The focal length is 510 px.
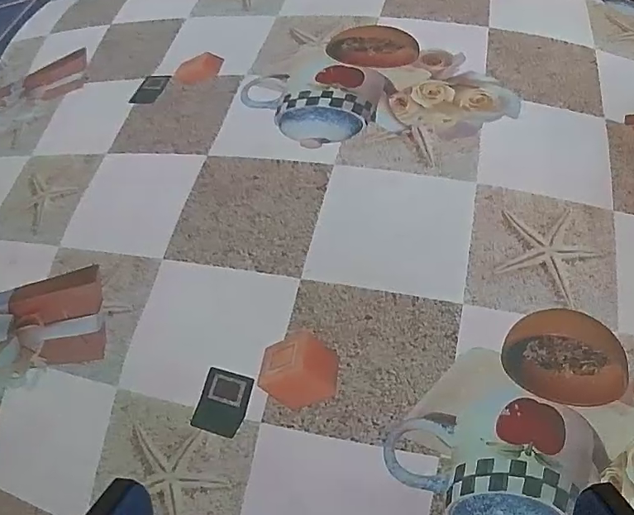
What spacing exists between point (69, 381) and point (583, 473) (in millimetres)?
214

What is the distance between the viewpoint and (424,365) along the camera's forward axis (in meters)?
0.183

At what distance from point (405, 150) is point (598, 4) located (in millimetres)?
200

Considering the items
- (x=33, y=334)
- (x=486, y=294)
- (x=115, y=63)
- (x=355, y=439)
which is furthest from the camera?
(x=115, y=63)

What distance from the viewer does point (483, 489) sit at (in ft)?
0.510

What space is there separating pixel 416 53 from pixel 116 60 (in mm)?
198

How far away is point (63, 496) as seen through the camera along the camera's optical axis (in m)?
0.177

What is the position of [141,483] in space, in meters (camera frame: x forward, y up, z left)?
(0.175, -0.085, 0.070)

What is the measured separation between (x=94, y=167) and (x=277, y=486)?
0.199 meters

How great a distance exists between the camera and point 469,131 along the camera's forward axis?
23.6 centimetres

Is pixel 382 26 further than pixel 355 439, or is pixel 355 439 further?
pixel 382 26

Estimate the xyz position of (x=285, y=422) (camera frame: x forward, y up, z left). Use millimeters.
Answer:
(179, -60, 12)

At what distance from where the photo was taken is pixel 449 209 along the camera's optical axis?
21.5 cm

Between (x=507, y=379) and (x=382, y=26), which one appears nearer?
(x=507, y=379)

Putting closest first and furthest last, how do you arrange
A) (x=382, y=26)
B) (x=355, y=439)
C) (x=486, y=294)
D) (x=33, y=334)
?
(x=355, y=439)
(x=486, y=294)
(x=33, y=334)
(x=382, y=26)

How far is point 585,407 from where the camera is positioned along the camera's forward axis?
6.46 inches

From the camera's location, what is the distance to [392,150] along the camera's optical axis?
236mm

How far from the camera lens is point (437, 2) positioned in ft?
0.954

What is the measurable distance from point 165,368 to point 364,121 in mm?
149

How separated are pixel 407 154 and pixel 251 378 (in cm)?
12.4

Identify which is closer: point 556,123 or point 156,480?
point 156,480

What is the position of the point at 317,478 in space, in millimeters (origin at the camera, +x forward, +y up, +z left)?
(167, -77, 1)

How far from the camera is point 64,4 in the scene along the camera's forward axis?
0.371 meters
